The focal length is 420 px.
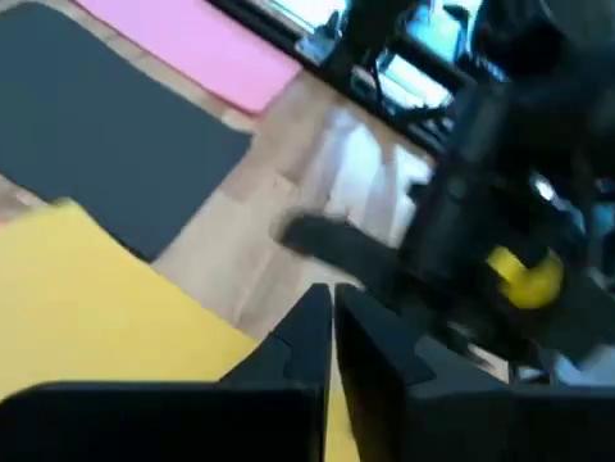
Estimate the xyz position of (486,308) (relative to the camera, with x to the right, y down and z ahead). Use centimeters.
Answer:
(8.9, 3.9, 21.2)

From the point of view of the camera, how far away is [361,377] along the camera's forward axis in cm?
7.9

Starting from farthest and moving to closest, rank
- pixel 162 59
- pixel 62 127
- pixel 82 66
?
pixel 162 59, pixel 82 66, pixel 62 127

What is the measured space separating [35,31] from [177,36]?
0.193m

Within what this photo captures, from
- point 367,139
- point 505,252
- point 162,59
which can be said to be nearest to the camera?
point 505,252

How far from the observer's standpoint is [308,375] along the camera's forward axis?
0.202 ft

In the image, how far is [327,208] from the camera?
0.511 metres

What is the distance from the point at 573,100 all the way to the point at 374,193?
0.413 metres

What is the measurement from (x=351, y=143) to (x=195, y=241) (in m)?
0.348

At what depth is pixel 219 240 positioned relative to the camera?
395 mm

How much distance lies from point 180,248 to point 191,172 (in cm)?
10.2

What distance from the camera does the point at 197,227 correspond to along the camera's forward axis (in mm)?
391

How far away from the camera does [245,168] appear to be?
0.480 metres

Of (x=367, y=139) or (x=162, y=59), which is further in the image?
(x=367, y=139)

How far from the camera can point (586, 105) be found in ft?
0.545

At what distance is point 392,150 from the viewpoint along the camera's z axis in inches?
27.33

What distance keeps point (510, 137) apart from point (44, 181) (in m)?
0.348

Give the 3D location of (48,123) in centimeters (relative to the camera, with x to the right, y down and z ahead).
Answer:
(-24.5, -10.1, 37.8)

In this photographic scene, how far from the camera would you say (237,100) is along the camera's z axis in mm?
560

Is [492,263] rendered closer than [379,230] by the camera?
Yes

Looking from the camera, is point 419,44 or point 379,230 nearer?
point 379,230

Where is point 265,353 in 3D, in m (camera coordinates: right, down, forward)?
(-0.007, 0.020, 0.068)

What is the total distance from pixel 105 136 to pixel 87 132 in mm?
16
